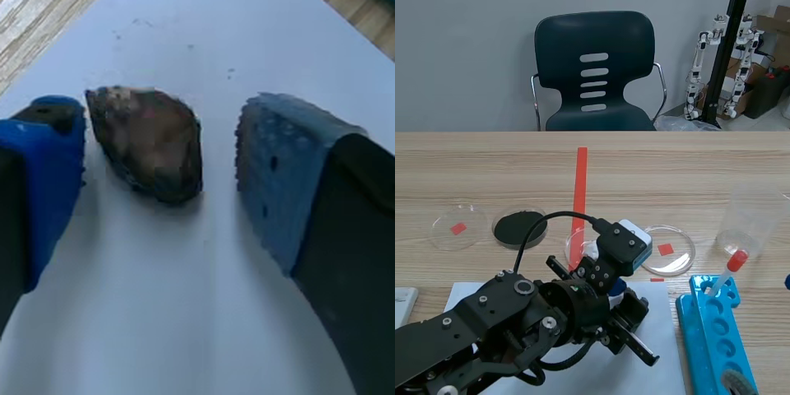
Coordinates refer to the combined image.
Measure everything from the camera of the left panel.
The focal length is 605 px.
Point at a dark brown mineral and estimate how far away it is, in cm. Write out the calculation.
Position in the image: (147, 150)
Endpoints: (144, 89), (144, 195)
Span in pixels = 195 − 89 = 106 px
True span ≈ 2.2 cm
Distance = focal length × true span ÷ span in pixels = 605 × 2.2 ÷ 106 = 12.6 cm
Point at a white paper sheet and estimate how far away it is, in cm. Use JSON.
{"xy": [227, 348], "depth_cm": 12.2}
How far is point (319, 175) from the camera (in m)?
0.108
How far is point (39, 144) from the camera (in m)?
0.108
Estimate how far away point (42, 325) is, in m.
0.122
